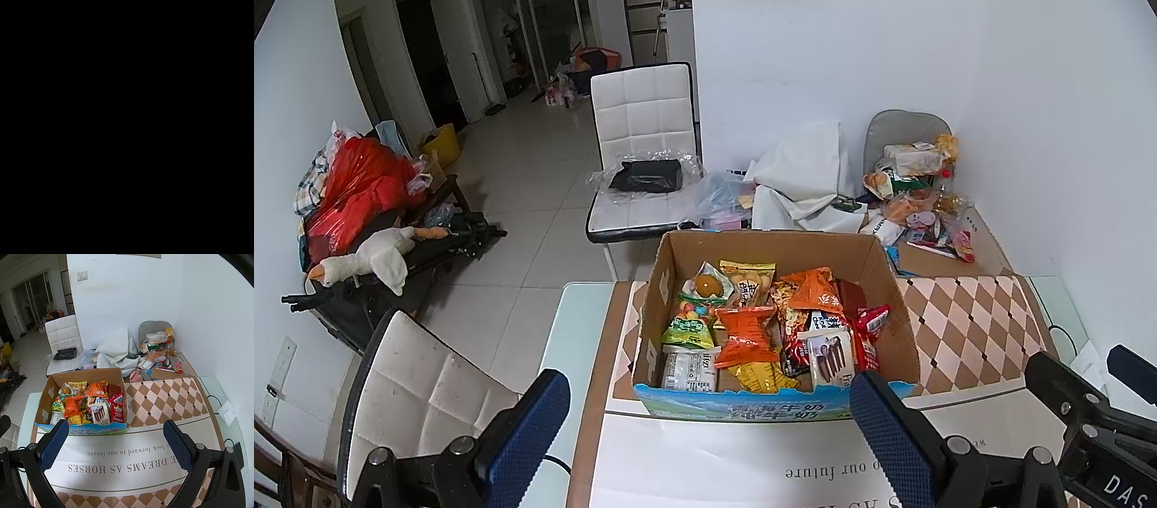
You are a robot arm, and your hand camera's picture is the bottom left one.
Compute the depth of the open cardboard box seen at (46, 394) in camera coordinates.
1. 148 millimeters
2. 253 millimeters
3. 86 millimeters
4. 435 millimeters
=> 4. 435 millimeters
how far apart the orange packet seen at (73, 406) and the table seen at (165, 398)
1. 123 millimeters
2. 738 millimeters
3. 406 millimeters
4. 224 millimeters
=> 3. 406 millimeters
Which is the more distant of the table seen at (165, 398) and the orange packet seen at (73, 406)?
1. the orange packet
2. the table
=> 2. the table
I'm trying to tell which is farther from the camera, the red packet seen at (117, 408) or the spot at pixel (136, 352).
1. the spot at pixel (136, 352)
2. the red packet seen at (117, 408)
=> 1. the spot at pixel (136, 352)
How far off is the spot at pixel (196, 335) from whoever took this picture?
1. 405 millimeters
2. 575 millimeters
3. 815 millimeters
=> 3. 815 millimeters
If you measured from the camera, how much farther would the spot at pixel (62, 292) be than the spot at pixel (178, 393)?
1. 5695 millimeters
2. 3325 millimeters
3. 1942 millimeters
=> 3. 1942 millimeters
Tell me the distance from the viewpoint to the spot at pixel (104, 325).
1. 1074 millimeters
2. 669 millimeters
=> 1. 1074 millimeters
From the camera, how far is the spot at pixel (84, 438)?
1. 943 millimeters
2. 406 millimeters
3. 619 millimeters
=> 2. 406 millimeters
